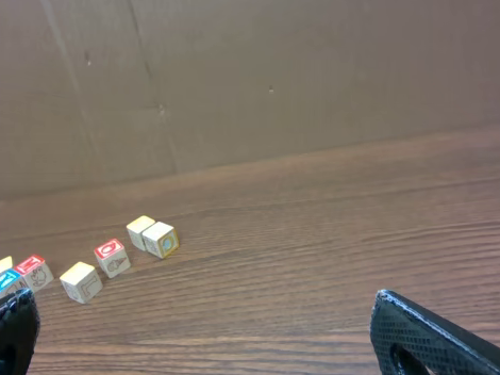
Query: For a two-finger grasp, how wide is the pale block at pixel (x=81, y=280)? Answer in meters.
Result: 0.039 m
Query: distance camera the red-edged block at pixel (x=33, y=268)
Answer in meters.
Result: 0.417 m
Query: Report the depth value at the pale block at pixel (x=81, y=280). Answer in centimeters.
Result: 37.9 cm
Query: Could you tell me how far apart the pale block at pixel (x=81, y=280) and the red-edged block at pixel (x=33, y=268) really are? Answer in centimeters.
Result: 8.2 cm
